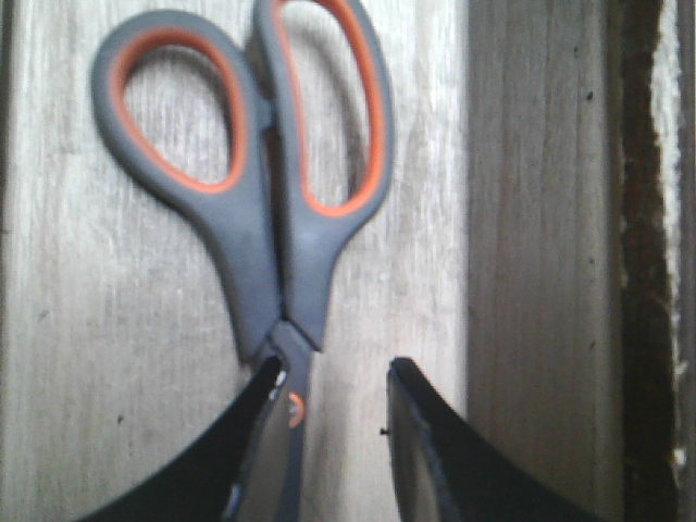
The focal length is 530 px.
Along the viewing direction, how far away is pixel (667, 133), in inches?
4.9

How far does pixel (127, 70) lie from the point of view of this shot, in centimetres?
14.4

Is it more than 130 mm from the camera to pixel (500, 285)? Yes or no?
Yes.

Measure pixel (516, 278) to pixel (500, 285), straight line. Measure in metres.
0.007

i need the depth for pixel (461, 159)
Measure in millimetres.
194

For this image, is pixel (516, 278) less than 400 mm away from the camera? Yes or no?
Yes.

